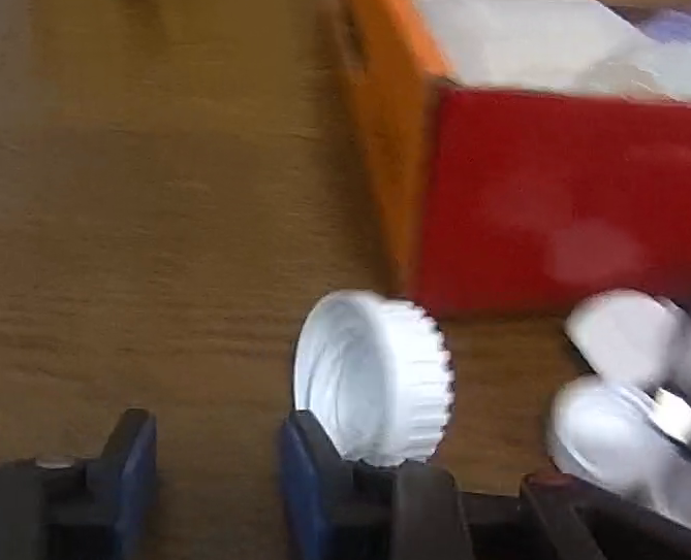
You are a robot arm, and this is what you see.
Which has more distance from the camera: the white ribbed cap at <370, 381> or the box at <689, 198>?
Answer:
the box
depth of pixel <367, 233>
Answer:
23.6 centimetres
Distance between pixel <367, 233> and the box at <689, 198> please
Answer:
9.8 centimetres
What is the true 3D distance from pixel <73, 243> to the white ribbed cap at <370, 381>?
Answer:
11.8 centimetres
Pixel <444, 213> or pixel <134, 220>, which one's closer?
Answer:
pixel <444, 213>
